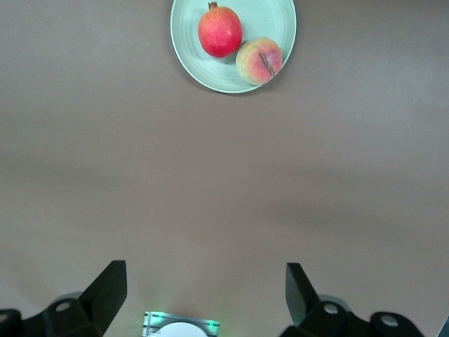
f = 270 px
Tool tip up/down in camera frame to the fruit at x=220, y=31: Up
